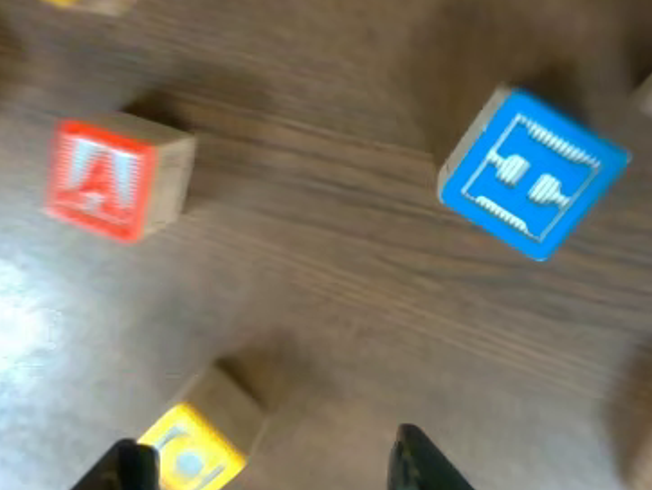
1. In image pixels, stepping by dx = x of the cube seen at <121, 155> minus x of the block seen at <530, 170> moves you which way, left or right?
Left.
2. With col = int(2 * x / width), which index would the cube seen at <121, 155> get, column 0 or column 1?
Column 0.
